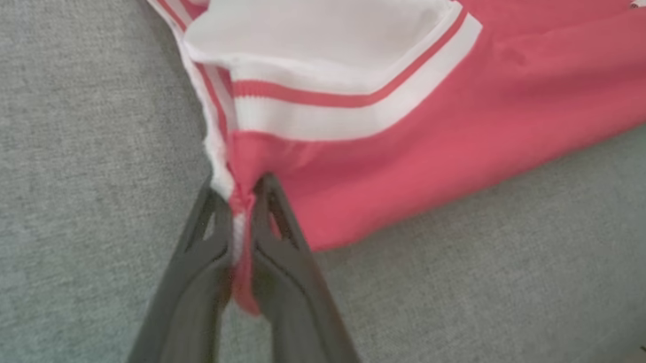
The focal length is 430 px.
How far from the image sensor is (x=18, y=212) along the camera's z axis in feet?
0.395

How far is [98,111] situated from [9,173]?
0.124 feet

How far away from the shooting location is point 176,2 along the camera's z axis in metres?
0.153

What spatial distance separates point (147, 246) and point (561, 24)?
0.854 ft

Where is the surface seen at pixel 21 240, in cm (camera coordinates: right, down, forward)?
(-9.1, 1.9, 11.9)

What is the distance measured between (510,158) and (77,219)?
168 millimetres

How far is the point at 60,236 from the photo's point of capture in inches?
4.90

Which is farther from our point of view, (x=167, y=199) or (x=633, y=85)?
(x=633, y=85)

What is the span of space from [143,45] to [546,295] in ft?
0.687

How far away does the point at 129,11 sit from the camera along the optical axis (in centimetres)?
17.0

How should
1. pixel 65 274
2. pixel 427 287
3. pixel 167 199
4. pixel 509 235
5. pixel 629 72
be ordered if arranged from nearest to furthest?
pixel 65 274
pixel 167 199
pixel 427 287
pixel 509 235
pixel 629 72

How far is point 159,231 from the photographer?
5.53 inches

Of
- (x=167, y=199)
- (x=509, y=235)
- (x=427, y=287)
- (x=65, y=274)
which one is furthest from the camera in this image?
(x=509, y=235)

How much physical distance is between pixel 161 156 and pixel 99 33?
2.35 inches

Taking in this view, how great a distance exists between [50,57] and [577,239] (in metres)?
0.258

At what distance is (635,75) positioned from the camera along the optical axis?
0.268m

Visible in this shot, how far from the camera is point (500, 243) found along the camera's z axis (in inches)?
8.50

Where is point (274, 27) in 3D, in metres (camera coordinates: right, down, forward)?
(-0.015, -0.047, 0.129)

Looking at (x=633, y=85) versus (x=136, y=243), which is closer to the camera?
(x=136, y=243)

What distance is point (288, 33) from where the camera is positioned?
5.17 inches

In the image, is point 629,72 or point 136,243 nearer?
point 136,243

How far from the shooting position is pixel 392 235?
187 millimetres

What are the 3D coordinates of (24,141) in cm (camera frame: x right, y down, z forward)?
(-9.9, -1.3, 12.9)
